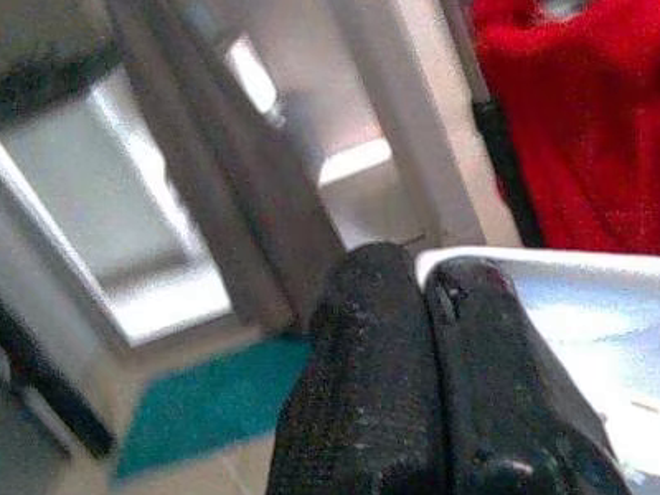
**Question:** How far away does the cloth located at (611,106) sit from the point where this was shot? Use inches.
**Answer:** approx. 18.4 in

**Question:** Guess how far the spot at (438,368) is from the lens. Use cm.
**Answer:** approx. 6.9 cm

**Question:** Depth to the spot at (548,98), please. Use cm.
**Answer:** approx. 49.6 cm

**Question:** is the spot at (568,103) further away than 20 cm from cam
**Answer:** yes

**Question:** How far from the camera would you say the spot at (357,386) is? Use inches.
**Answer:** approx. 2.5 in

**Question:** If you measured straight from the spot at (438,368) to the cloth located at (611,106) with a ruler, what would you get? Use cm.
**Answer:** approx. 45.7 cm

